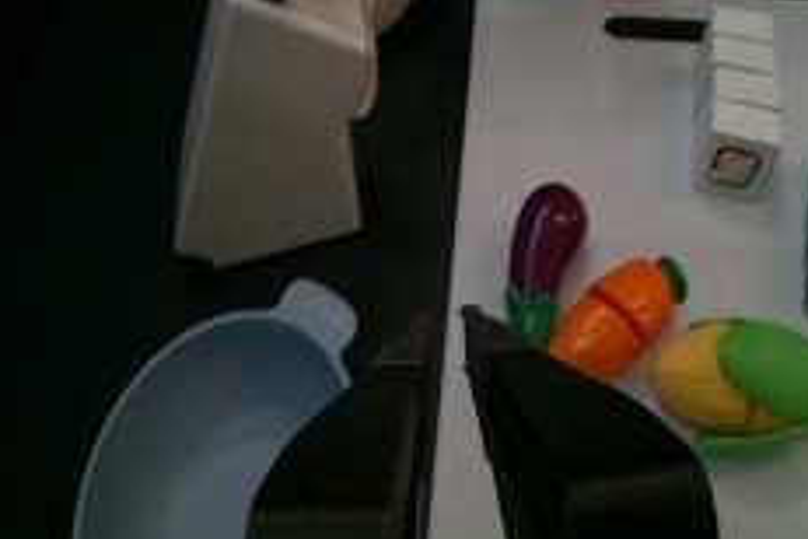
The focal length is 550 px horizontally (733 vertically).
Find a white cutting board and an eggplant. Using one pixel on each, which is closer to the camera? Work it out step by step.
White cutting board: pixel (550, 96), depth ≈ 35.7 cm
Eggplant: pixel (550, 225), depth ≈ 28.4 cm
Compare the depths: 28.4 < 35.7
Closer: eggplant
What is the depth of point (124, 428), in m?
0.22
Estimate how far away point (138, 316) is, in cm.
30.4
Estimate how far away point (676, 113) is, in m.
0.34
